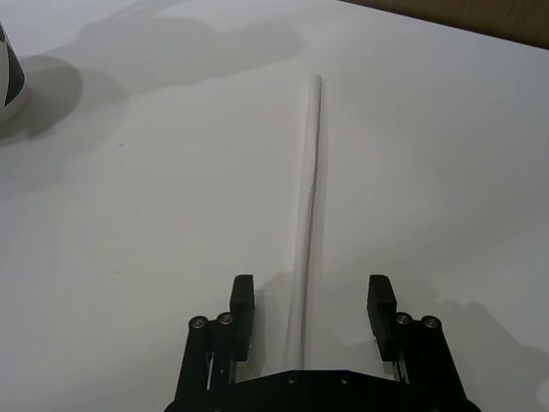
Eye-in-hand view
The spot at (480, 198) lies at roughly 22.1 cm from the camera.
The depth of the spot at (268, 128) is 25.0 cm.
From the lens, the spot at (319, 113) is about 25.8 cm away.
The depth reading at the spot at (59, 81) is 27.2 cm.
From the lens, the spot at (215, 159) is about 23.5 cm away.
